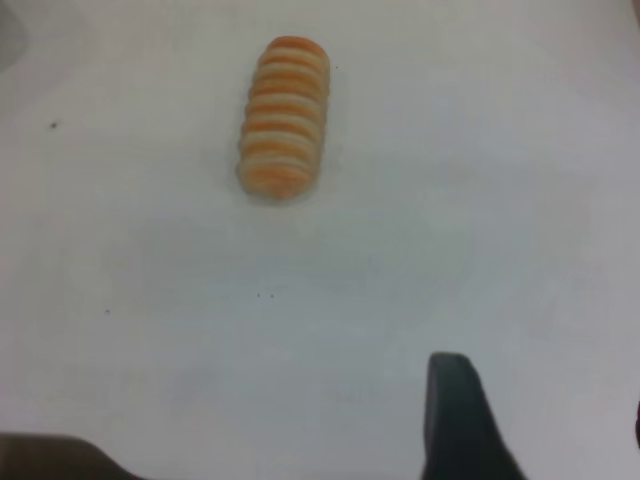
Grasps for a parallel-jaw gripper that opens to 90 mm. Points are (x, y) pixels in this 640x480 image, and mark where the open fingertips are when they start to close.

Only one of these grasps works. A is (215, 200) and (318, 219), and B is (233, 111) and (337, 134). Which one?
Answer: B

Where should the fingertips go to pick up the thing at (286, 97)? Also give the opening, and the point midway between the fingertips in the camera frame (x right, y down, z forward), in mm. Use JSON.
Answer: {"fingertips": [[233, 118], [338, 127]], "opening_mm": 86, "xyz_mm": [-24, -100, 495]}

